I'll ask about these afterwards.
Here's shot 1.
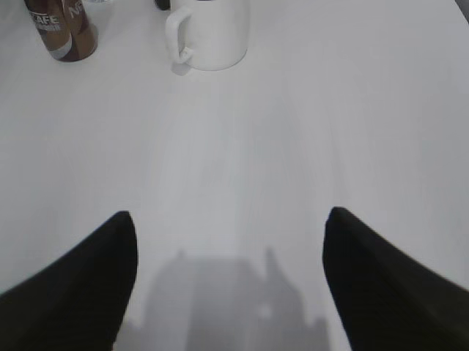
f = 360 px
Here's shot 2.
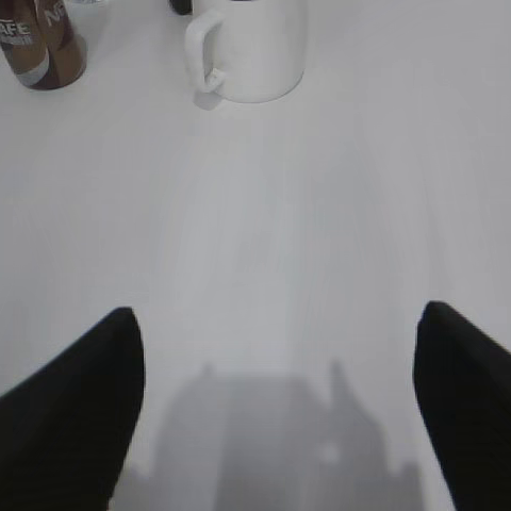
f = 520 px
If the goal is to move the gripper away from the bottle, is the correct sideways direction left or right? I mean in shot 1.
Right

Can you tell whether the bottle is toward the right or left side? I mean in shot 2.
Left

